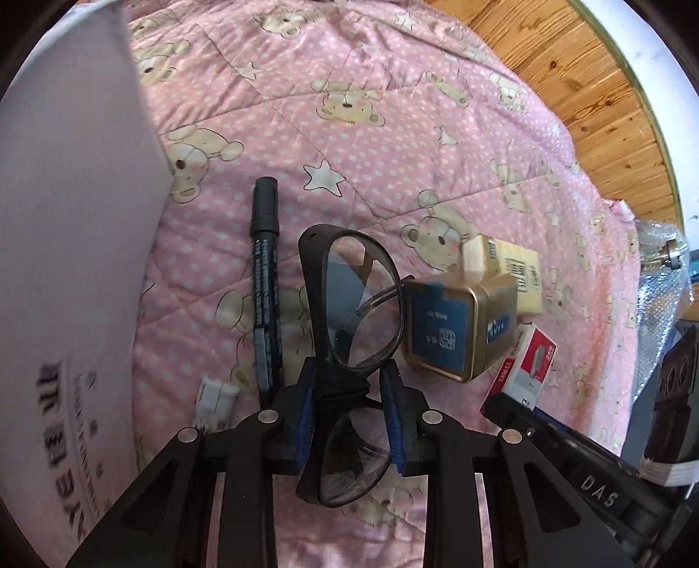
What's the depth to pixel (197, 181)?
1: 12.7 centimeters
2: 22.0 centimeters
1
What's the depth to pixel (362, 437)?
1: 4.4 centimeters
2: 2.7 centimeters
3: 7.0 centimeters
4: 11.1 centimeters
4
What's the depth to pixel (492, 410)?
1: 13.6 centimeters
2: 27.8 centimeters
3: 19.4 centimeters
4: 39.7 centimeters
1
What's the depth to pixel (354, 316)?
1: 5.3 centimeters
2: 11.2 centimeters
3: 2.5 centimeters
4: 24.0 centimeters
2
